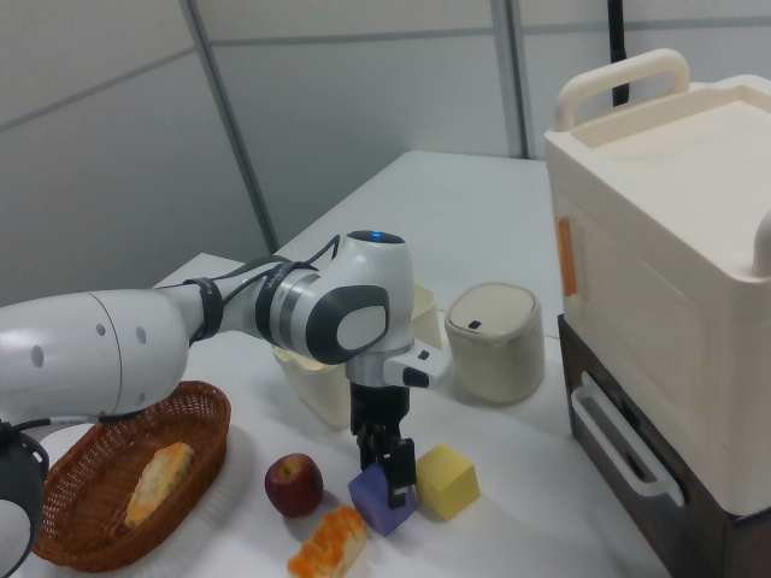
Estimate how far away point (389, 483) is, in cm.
90.0
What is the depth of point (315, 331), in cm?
76.1
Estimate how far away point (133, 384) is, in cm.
60.0
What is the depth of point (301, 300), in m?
0.771
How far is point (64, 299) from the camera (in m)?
0.597
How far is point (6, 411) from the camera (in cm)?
53.9
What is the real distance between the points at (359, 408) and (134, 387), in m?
0.347
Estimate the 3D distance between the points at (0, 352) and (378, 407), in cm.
45.2
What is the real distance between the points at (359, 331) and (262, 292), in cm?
12.0
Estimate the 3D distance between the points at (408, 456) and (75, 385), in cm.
43.1
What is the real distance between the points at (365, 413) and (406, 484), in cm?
9.9
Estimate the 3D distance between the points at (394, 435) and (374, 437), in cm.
2.9
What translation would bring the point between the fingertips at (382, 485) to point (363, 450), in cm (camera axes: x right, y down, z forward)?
-2.6, -4.1, 2.4
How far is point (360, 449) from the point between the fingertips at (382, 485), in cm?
5.6
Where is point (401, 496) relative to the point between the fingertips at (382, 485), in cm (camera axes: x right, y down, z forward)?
2.4, -0.1, -5.4
